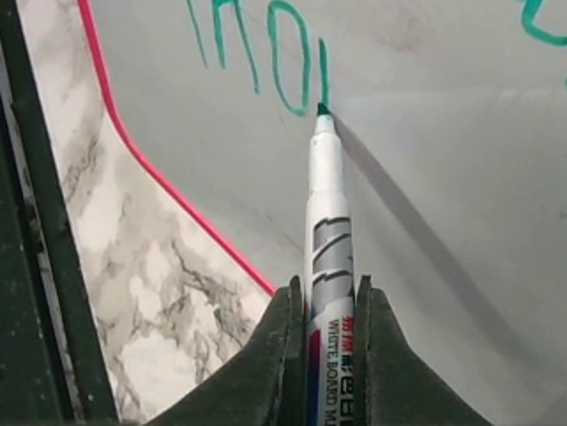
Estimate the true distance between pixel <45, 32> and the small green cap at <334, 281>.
I can't answer that: there isn't a small green cap in the photo.
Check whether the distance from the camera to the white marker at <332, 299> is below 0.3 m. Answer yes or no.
Yes
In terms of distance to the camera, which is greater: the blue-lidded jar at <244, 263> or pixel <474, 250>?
The camera can't see the blue-lidded jar from here.
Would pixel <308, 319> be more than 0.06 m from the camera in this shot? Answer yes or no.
Yes
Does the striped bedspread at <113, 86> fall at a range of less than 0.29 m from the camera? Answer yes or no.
I can't find the striped bedspread in this picture.
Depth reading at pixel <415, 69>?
In this image, the depth of pixel <415, 69> is roughly 0.149 m.
